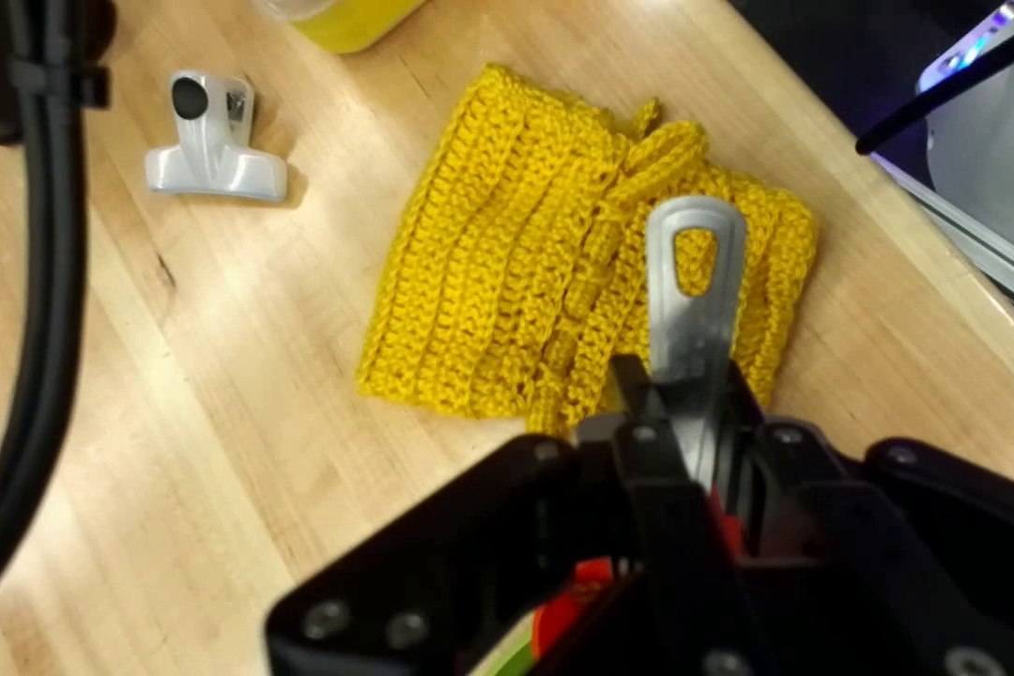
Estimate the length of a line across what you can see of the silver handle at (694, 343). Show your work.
Actual size ≈ 1.9 cm
Endpoints: (649, 343), (732, 343)
Size in pixels = 732 − 649 = 83 px
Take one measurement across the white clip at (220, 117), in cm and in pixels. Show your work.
Actual size ≈ 6.5 cm
Endpoints: (214, 195), (224, 76)
Size in pixels = √((224 − 214)² + (195 − 76)²) = 119 px
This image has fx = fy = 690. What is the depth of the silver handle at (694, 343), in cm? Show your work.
Depth = focal length × actual size / size in pixels = 690 × 1.9 / 83 = 15.8 cm
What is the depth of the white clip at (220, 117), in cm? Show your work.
Depth = focal length × actual size / size in pixels = 690 × 6.5 / 119 = 37.7 cm
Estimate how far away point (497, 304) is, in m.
0.313
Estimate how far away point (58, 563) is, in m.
0.410
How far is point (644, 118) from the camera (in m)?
0.342
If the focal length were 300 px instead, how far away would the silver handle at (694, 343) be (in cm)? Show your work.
Depth = focal length × actual size / size in pixels = 300 × 1.9 / 83 = 6.9 cm
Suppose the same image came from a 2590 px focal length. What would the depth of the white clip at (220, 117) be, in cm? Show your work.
Depth = focal length × actual size / size in pixels = 2590 × 6.5 / 119 = 141.5 cm
